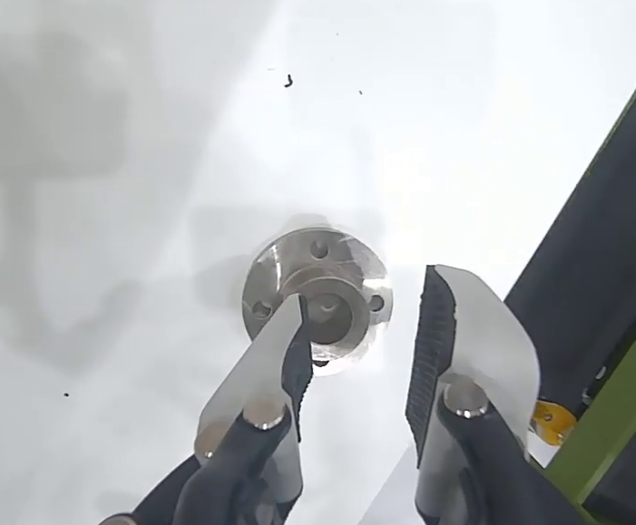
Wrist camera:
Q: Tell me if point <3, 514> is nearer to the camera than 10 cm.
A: no
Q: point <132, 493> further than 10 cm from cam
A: yes
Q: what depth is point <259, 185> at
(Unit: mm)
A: 160 mm
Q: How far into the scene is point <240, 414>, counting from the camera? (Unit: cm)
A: 8.6 cm
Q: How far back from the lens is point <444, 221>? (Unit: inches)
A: 6.7 in
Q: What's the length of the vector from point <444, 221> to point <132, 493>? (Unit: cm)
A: 16.9 cm
